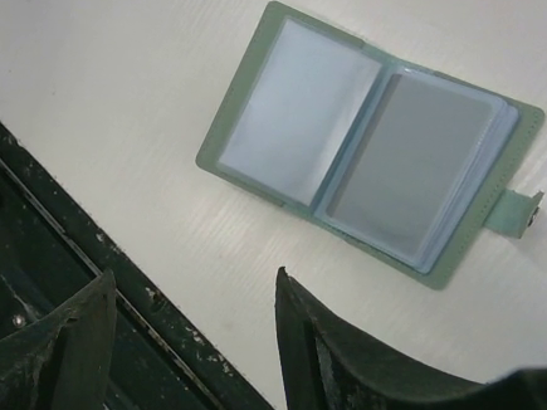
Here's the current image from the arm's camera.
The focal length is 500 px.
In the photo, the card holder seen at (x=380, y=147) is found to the right of the gripper.
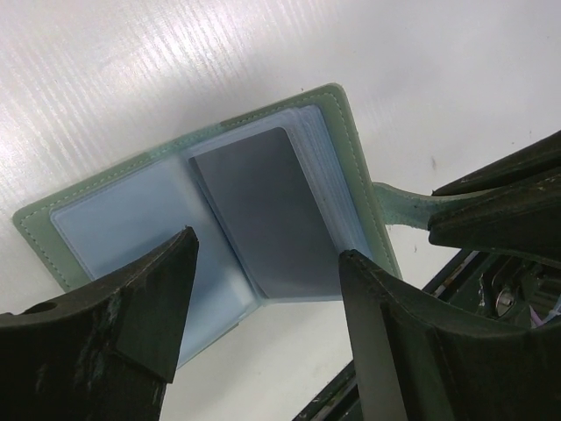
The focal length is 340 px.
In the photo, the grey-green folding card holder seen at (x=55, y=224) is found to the left of the gripper.
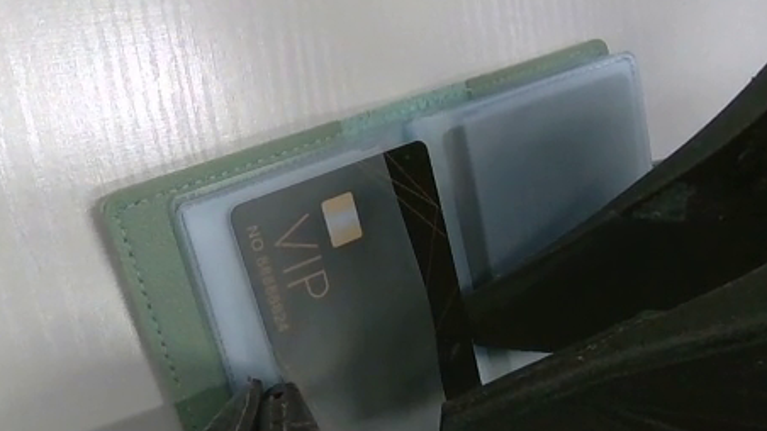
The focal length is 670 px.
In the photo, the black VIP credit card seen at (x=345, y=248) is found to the right of the gripper.
